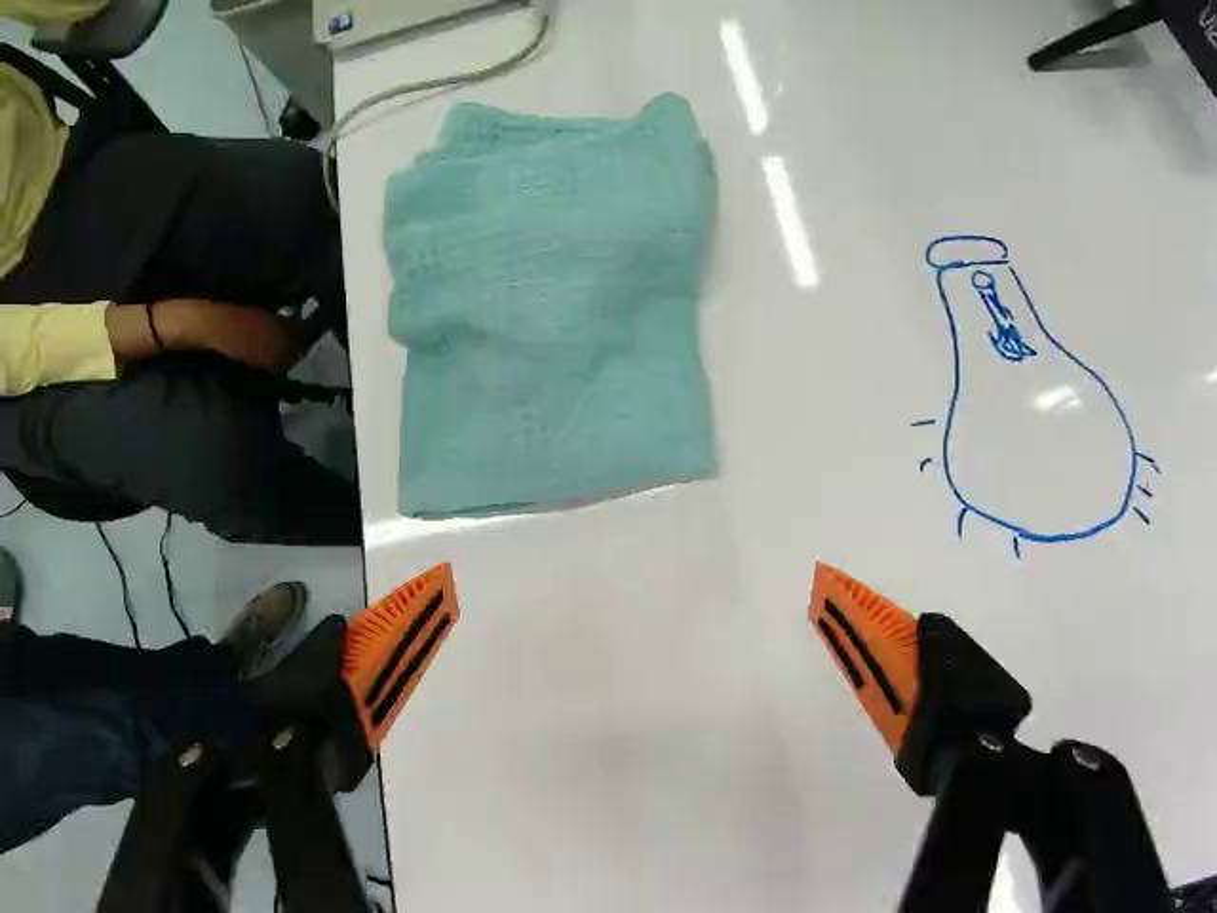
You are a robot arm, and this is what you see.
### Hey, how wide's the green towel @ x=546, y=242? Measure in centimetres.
About 16.4 centimetres.

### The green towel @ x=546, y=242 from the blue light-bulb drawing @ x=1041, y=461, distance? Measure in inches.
10.8 inches

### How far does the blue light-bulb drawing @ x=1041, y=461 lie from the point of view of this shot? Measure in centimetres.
Depth: 21.7 centimetres.

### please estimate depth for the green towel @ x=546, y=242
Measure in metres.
Approximately 0.252 metres.

